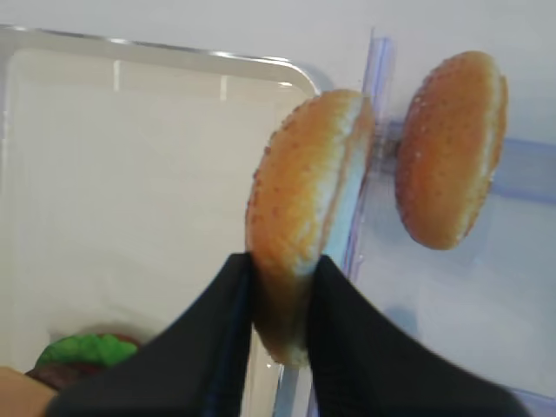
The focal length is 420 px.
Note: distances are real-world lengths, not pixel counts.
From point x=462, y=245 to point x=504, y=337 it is 6.1 centimeters.
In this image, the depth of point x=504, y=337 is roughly 25.9 centimeters.
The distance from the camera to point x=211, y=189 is 28.7 centimeters.
